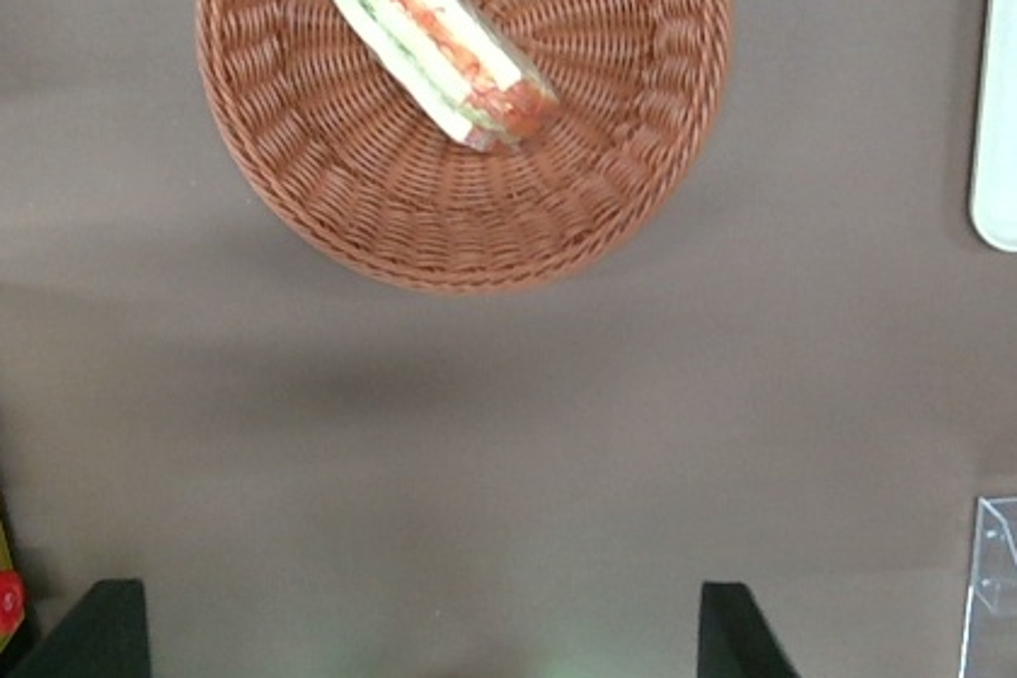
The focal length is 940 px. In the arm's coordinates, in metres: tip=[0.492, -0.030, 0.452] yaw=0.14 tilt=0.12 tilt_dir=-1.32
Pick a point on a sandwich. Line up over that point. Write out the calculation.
Sandwich: pixel (444, 37)
Going straight down, the gripper lands at: (467, 180)
Gap right in the image ≈ -0.009 m
Gap up in the image ≈ 0.088 m
Image right, in the arm's axes = (cos(yaw), sin(yaw)) = (cos(0.14), sin(0.14)) = (0.990, 0.140)
Image up, in the arm's axes = (-sin(yaw), cos(yaw)) = (-0.140, 0.990)
Move = gap right · image right + gap up · image up = -0.009 · (0.990, 0.140) + 0.088 · (-0.140, 0.990) = (-0.021, 0.086) m
New position = tip + move = (0.492, -0.030) + (-0.021, 0.086) = (0.471, 0.056) m
Length of the move = √((-0.021)² + 0.086²) = 0.089 m
Lined up before moving (within 0.02 m)? 0.089 ≥ 0.02, so no
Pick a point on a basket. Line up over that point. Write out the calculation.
Basket: pixel (616, 165)
Going straight down, the gripper lands at: (467, 180)
Gap right in the image ≈ 0.090 m
Gap up in the image ≈ 0.010 m
Image right, in the arm's axes = (cos(yaw), sin(yaw)) = (cos(0.14), sin(0.14)) = (0.990, 0.140)
Image up, in the arm's axes = (-sin(yaw), cos(yaw)) = (-0.140, 0.990)
Move = gap right · image right + gap up · image up = 0.090 · (0.990, 0.140) + 0.010 · (-0.140, 0.990) = (0.088, 0.022) m
New position = tip + move = (0.492, -0.030) + (0.088, 0.022) = (0.580, -0.008) m
Length of the move = √(0.088² + 0.022²) = 0.091 m
Lined up before moving (within 0.02 m)? 0.091 ≥ 0.02, so no
